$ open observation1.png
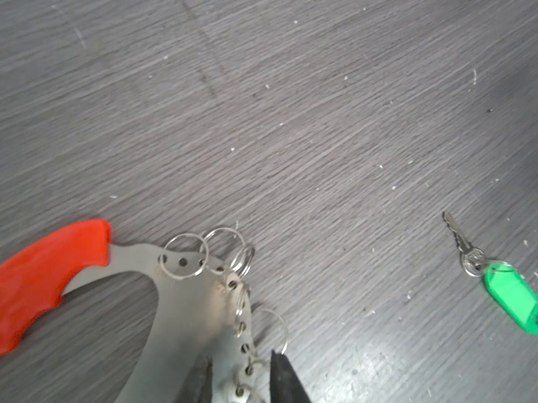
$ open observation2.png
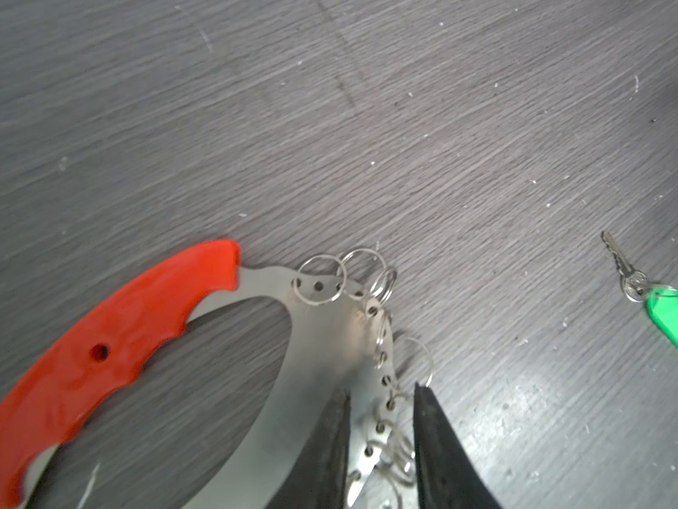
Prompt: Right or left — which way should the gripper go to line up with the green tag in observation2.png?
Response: right

